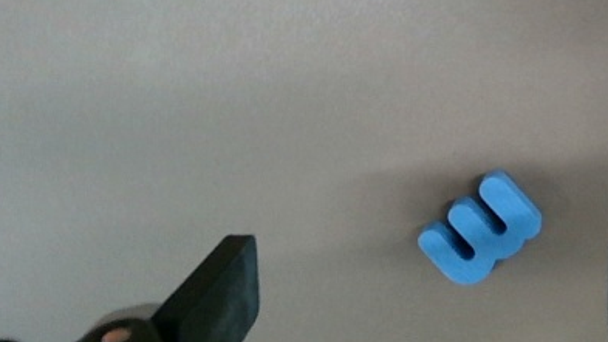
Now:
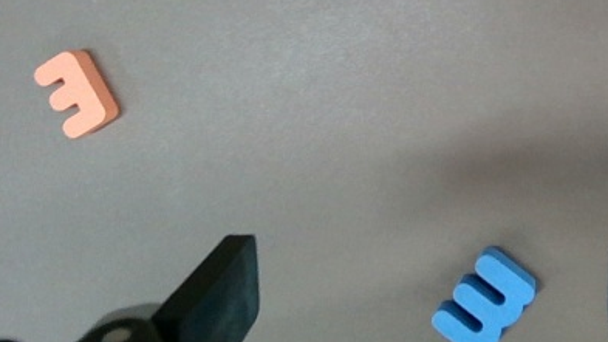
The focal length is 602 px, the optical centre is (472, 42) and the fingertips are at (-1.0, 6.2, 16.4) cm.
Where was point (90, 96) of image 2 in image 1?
out of view
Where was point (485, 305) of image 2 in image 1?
[481, 232]
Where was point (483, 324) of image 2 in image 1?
[475, 252]
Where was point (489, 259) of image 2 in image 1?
[497, 182]
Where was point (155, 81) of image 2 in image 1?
out of view
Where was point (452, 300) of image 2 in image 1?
[446, 221]
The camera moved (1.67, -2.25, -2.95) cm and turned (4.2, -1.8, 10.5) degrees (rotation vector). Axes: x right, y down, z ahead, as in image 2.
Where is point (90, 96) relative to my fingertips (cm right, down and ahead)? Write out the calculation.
Match in image 1: out of view, so can't triangulate
Depth ~ 23.2 cm
Right of the camera ~ -14.9 cm
Down from the camera ~ 2.1 cm
From the fingertips = (right, down, depth) - fingertips = (-14.9, 2.1, 23.2) - (-1.0, 6.2, 16.4) = (-13.9, -4.1, 6.8) cm
Between the fingers? no
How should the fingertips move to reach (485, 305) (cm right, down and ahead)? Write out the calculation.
Match in image 1: (481, 232)
Lens distortion: small
Without the rotation = (481, 232) rotated by (-4.2, 1.8, -10.5) degrees = (540, 275)
Parallax in x = 540 - 485 = 55 px
Pixels from centre = 540 - 472 = 68 px
Depth = (focal length * move right - pixels from centre * move ahead) / parallax = (602 * 1.67 - 68 * (-2.95)) / 55 = (1005.34 - (-200.6)) / 55 = 1205.94 / 55 = 21.9 cm
Right of the camera = (x - centre x) * depth / focal length = (485 - 472) * 21.9 / 602 = 0.5 cm
Down from the camera = (y - centre y) * depth / focal length = (305 - 42) * 21.9 / 602 = 9.6 cm
From the fingertips = (right, down, depth) - fingertips = (0.5, 9.6, 21.9) - (-1.0, 6.2, 16.4) = (1.5, 3.4, 5.5) cm
Between the fingers? no
